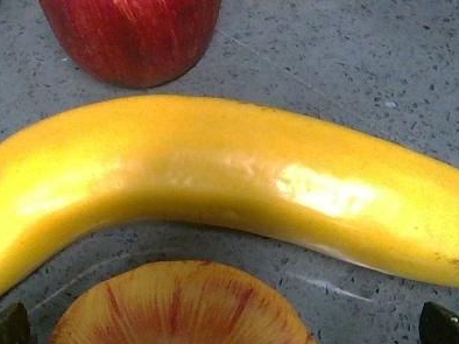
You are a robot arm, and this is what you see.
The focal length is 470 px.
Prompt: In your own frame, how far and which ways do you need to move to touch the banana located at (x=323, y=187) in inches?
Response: 1.3 inches right, 0.4 inches up and 1.6 inches forward

